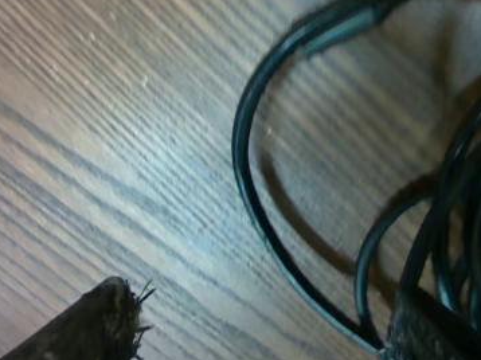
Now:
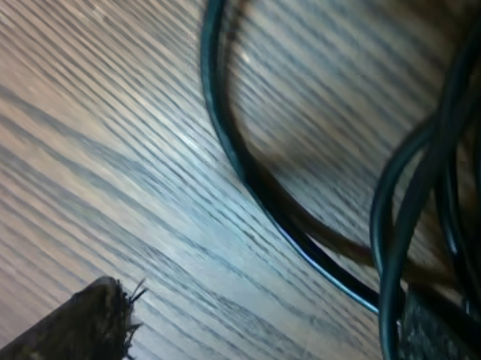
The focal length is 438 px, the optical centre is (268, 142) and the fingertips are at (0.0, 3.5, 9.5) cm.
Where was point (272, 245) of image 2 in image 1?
[276, 281]
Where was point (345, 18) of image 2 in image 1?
[352, 109]
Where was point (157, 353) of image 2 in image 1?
out of view
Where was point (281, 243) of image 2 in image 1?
[284, 281]
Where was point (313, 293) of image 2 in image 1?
[307, 323]
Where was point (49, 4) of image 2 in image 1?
[100, 70]
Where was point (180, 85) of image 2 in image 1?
[211, 147]
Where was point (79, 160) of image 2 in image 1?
[109, 200]
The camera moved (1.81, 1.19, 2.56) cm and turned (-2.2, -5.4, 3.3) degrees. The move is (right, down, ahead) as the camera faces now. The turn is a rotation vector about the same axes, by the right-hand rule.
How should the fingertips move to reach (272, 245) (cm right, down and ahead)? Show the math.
In image 1: (276, 281)
Lens distortion: small
Without the rotation = (276, 281) rotated by (2.2, 5.4, -3.3) degrees = (325, 262)
Shift in x = 325 − 272 = 53 px
Pixels from centre = 325 − 268 = 57 px
Depth = (focal length × move right − pixels from centre × move ahead) / shift = (438 × 1.81 − 57 × 2.56) / 53 = (792.78 − 145.92) / 53 = 646.86 / 53 = 12.2 cm
Right of the camera = (x − centre x) × depth / focal length = (272 − 268) × 12.2 / 438 = 0.1 cm
Down from the camera = (y − centre y) × depth / focal length = (245 − 142) × 12.2 / 438 = 2.9 cm
From the fingertips = (right, down, depth) − fingertips = (0.1, 2.9, 12.2) − (0.0, 3.5, 9.5) = (0.1, -0.6, 2.7) cm
If I closed now, would that point be between the fingertips? no
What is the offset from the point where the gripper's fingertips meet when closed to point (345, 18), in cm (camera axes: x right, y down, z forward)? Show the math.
In image 1: (352, 109)
Lens distortion: small
Without the rotation = (352, 109) rotated by (2.2, 5.4, -3.3) degrees = (394, 85)
Shift in y = 85 − 18 = 67 px
Pixels from centre = 85 − 142 = -57 px
Depth = (focal length × move down − pixels from centre × move ahead) / shift = (438 × 1.19 − (-57) × 2.56) / 67 = (521.22 − (-145.92)) / 67 = 667.14 / 67 = 10.0 cm
Right of the camera = (x − centre x) × depth / focal length = (345 − 268) × 10.0 / 438 = 1.8 cm
Down from the camera = (y − centre y) × depth / focal length = (18 − 142) × 10.0 / 438 = -2.8 cm
From the fingertips = (right, down, depth) − fingertips = (1.8, -2.8, 10.0) − (0.0, 3.5, 9.5) = (1.8, -6.3, 0.5) cm
If I closed now, would that point be between the fingertips? no
